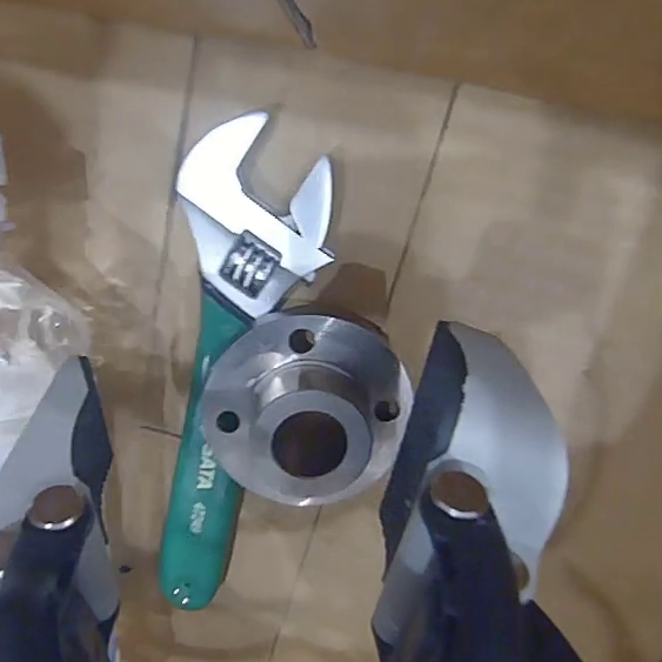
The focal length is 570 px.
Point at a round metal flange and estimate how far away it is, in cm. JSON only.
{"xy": [309, 400], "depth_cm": 12.2}
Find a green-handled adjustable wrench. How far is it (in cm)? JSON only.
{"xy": [252, 253], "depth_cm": 13.9}
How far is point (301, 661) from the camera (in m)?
0.19
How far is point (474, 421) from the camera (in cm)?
9.5
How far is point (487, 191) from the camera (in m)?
0.13
